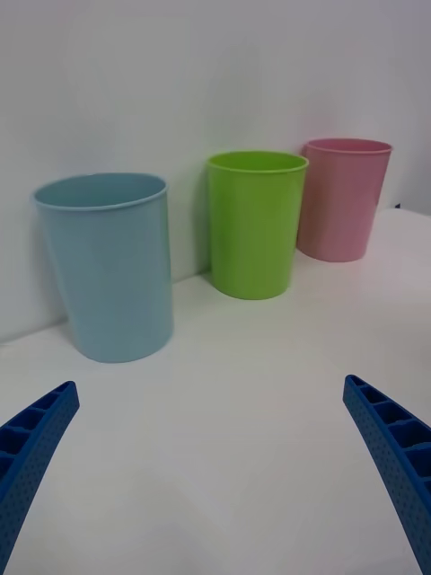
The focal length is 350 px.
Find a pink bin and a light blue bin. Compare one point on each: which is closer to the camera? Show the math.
Pink bin: pixel (341, 189), depth: about 66.6 cm
Light blue bin: pixel (109, 252), depth: about 39.8 cm
Comparison: 39.8 < 66.6
Closer to the camera: light blue bin
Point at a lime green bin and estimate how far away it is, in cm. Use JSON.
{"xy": [253, 210], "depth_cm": 53.5}
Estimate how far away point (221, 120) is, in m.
0.58
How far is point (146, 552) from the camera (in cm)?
29.2
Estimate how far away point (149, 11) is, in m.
0.46
